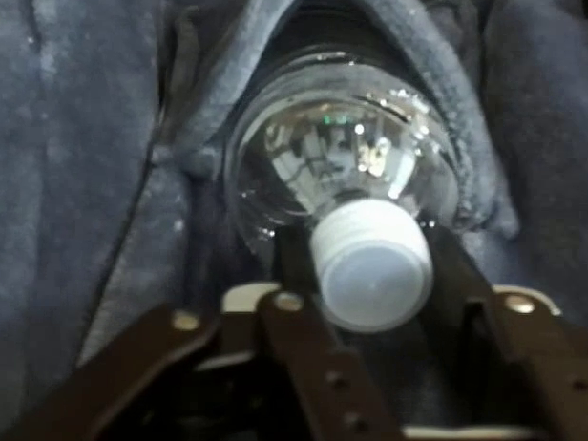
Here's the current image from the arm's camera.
What's the depth of the bottle at <344, 129> in this frame?
17.7cm

Does the point at <94, 177> sit beyond the 30cm mark from the camera? Yes or no?
no

From where this photo was taken, how far away is the point at <346, 191>?
17.2cm

From the camera, how far is the point at <64, 364>?
16.2cm

Work out how far the point at <559, 244> is from the camera's viewpoint.
20.5cm

Of the two, the point at <503, 125> and the point at <16, 145>, which is closest to the camera?
the point at <16, 145>

